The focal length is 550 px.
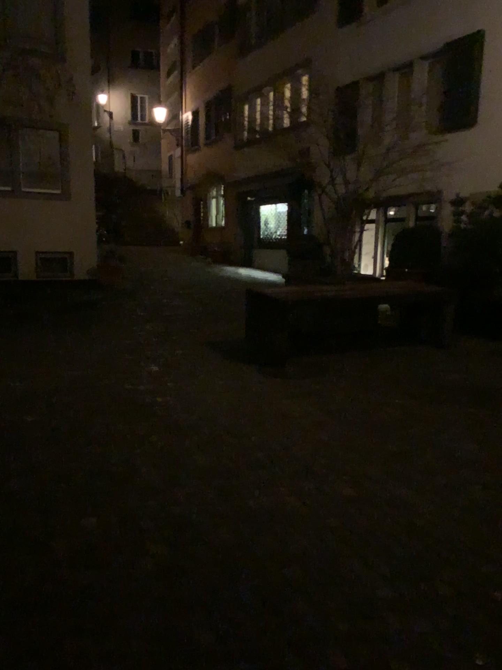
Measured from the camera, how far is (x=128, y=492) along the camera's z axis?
3.04m

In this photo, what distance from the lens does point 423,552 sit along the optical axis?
2607 millimetres

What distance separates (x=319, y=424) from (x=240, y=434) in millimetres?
674

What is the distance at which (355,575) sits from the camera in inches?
94.1

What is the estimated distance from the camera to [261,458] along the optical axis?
357 cm

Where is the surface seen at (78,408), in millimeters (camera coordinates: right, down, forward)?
(-1336, 628, 4297)

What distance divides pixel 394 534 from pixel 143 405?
234 centimetres

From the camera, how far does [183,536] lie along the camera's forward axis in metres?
2.63

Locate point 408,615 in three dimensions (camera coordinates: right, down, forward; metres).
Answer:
(0.62, 1.13, 2.16)

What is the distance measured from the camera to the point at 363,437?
404 cm

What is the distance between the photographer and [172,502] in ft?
9.68

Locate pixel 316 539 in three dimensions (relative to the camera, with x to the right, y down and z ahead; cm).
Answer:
(32, 102, 266)

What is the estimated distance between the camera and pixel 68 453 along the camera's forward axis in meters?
3.50

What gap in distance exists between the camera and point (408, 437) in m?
4.07
